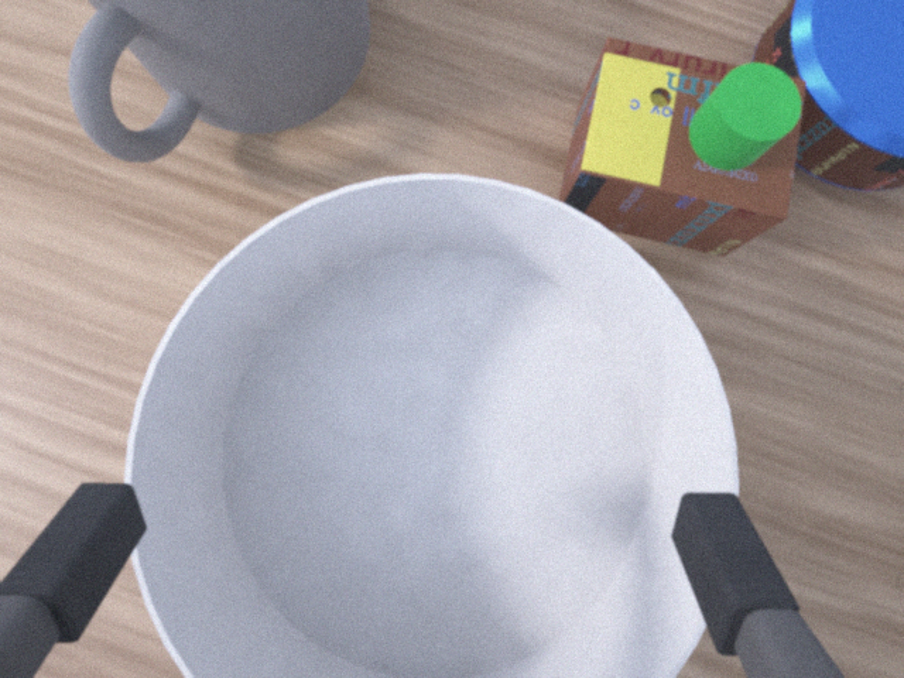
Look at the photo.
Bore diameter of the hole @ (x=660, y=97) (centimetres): 0.7 cm
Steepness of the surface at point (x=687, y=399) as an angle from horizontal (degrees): 90°
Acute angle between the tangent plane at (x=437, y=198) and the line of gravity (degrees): 0°
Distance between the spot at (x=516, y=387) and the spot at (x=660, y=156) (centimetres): 8.8 cm
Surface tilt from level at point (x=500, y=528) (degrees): 0°
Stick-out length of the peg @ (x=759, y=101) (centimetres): 1.9 cm
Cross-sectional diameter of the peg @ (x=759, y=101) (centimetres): 2.4 cm
